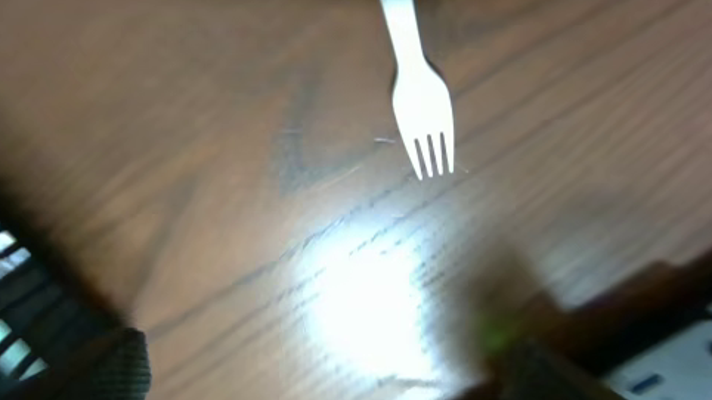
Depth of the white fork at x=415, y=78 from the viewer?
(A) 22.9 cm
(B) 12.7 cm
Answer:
A
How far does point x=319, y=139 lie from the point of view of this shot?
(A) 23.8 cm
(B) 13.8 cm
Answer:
A
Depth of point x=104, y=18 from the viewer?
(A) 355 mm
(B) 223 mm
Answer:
B
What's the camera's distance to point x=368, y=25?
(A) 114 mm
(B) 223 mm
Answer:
B
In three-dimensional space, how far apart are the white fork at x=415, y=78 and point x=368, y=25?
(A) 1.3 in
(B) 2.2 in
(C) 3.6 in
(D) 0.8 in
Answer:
A
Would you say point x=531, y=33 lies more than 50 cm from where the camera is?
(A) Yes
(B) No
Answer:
B
